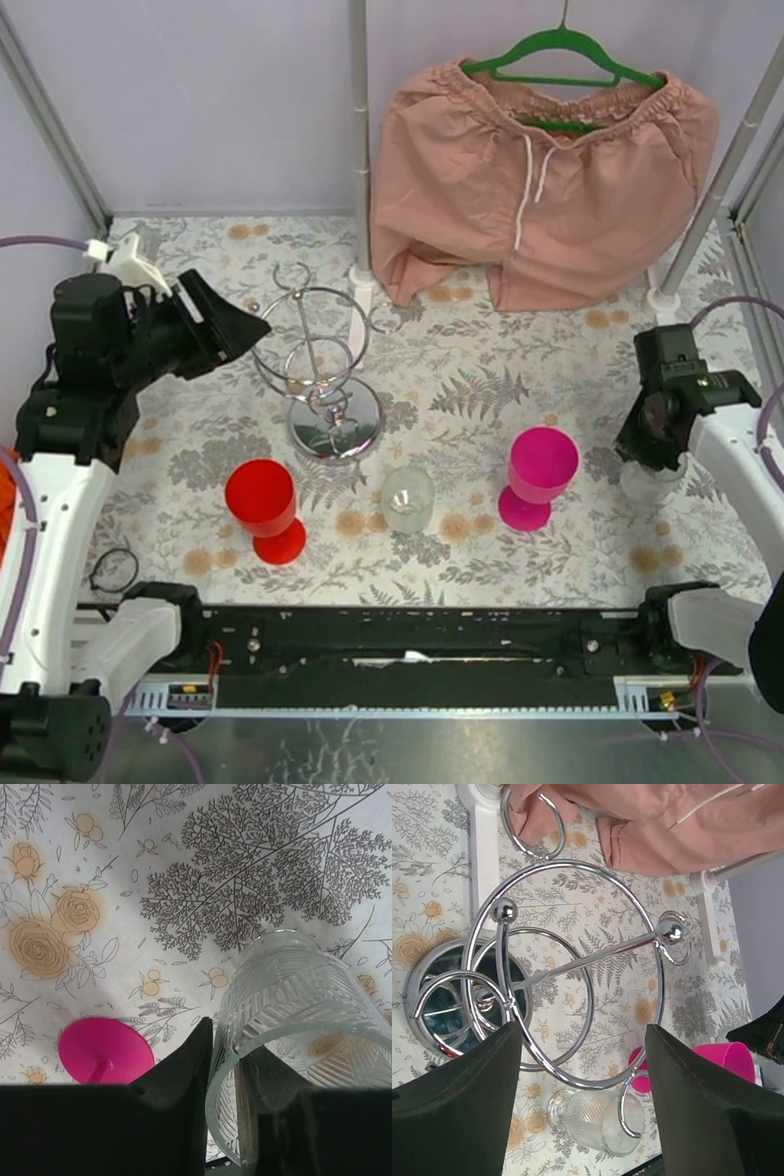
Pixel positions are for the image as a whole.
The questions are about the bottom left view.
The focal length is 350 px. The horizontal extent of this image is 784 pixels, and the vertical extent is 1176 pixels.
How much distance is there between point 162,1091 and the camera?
0.248ft

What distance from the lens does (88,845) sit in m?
0.207

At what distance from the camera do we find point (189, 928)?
0.220 meters

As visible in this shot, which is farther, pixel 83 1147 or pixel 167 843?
pixel 167 843

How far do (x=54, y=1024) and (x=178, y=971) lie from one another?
0.350 feet

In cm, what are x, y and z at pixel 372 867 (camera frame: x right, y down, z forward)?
(9.8, -6.3, 18.8)

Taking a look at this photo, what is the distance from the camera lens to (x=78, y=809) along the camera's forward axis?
0.199m

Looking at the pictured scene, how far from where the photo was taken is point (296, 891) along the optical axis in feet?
0.658

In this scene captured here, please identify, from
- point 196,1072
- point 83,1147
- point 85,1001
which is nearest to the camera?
point 83,1147

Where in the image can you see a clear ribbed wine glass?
(301, 988)

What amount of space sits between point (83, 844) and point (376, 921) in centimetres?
17.7

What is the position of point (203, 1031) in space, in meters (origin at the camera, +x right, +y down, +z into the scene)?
(0.003, 0.019, 0.129)

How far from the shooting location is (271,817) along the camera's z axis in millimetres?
185

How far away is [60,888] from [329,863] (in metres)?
0.159

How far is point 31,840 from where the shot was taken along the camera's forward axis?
0.689 feet

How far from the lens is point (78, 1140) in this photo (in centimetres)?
3.2

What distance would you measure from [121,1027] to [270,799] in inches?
6.97

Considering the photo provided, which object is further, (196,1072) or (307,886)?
(307,886)
